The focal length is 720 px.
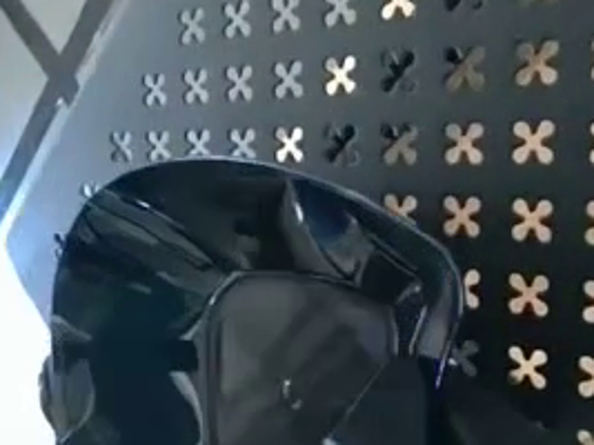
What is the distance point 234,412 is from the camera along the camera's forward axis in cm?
13.1

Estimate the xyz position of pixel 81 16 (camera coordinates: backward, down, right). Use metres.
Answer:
(-1.750, -0.473, -0.493)

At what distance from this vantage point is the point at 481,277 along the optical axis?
0.363ft

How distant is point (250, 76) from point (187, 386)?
0.059 meters

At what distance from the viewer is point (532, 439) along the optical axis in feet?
0.249

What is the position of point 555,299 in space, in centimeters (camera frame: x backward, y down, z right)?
(-10.3, 1.1, 3.8)

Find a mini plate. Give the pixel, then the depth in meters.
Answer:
[234,377], 0.132 meters

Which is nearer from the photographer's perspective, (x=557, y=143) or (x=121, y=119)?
(x=557, y=143)

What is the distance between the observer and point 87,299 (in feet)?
0.471

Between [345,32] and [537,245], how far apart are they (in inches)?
1.87

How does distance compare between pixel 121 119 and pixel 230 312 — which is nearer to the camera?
pixel 230 312

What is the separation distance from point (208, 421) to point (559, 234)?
73mm

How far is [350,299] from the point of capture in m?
0.121

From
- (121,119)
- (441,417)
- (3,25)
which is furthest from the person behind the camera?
(3,25)

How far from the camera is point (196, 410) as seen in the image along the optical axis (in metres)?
0.136

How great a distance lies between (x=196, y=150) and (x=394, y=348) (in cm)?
5.7

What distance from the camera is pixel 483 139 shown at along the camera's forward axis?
0.108m

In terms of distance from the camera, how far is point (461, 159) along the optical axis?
0.111 m
